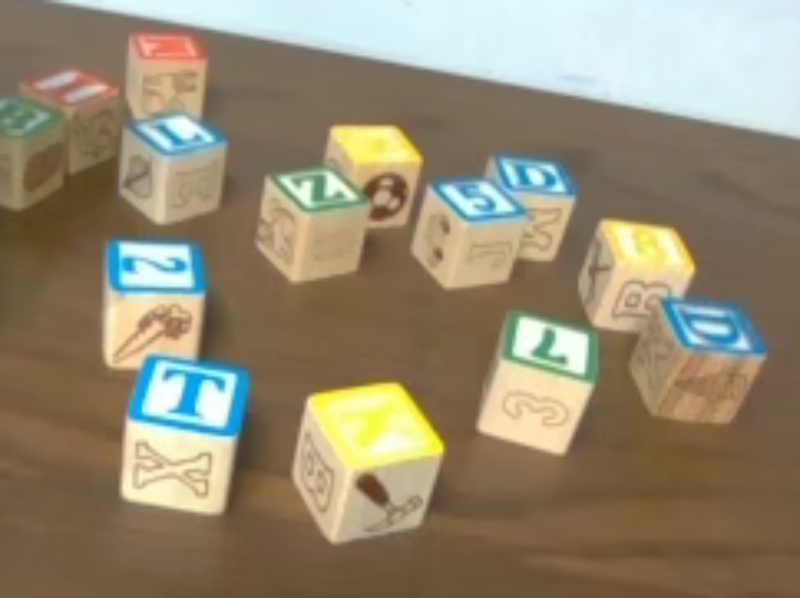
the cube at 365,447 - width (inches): 1.6
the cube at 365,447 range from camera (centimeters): 28.4
